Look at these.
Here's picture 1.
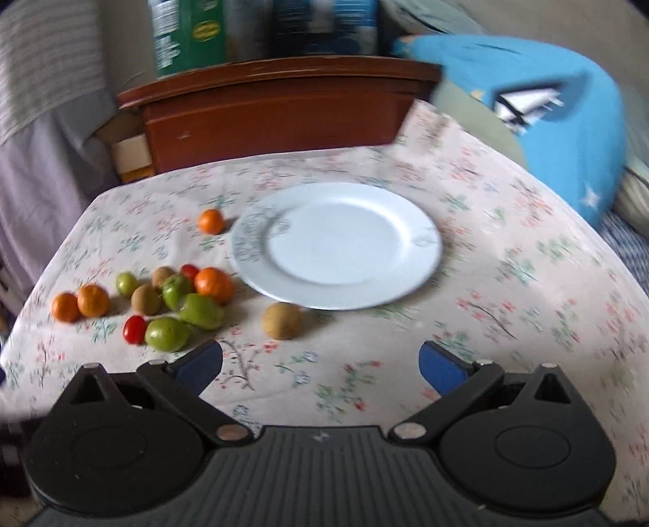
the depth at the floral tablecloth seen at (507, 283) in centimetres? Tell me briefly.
I'd say 24.9 cm.
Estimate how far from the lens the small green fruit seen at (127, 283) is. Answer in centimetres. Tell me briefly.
The small green fruit seen at (127, 283) sits about 24.3 cm away.
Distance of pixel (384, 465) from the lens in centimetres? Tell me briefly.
Maybe 4.6 cm.
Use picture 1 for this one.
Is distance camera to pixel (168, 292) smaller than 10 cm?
No.
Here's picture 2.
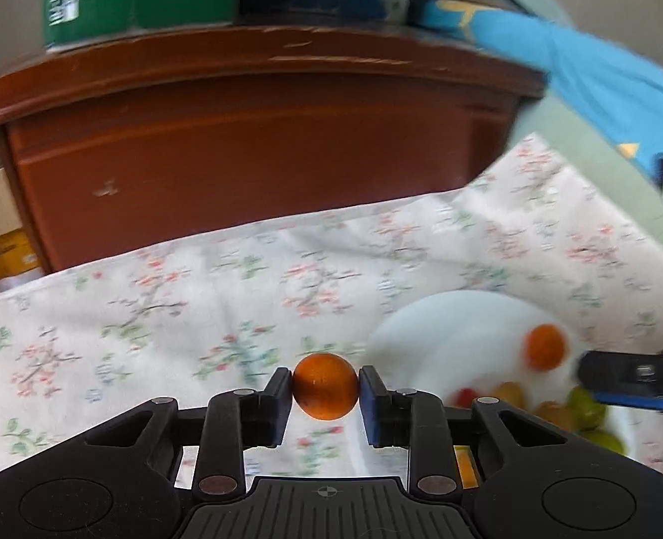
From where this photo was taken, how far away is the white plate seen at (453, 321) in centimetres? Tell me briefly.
About 25.0 cm.
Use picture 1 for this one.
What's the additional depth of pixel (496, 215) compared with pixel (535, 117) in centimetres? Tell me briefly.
8.5 cm.
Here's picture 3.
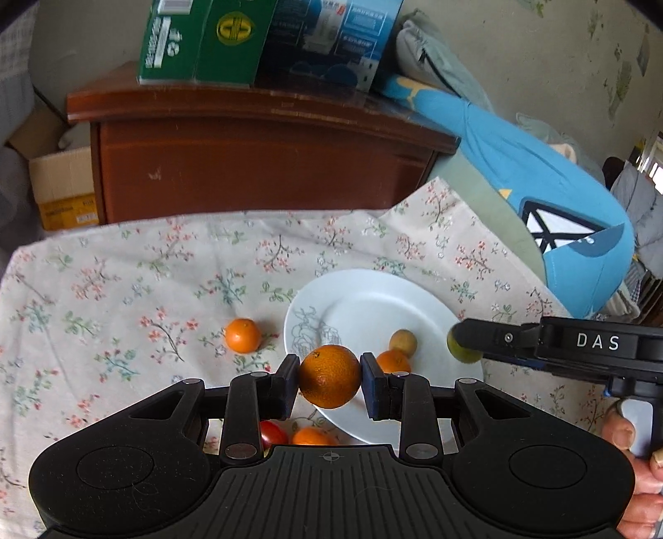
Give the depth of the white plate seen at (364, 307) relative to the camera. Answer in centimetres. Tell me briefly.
Roughly 32.2 cm from the viewpoint.
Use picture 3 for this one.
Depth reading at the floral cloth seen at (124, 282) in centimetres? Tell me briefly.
I'd say 25.3 cm.
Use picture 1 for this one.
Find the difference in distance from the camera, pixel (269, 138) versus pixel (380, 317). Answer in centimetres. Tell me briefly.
Around 19.8 cm, I think.
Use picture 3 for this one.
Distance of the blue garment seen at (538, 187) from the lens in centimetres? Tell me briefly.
Roughly 30.5 cm.
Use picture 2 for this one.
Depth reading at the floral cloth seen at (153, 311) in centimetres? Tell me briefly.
The camera is 23.2 cm from the floral cloth seen at (153, 311).
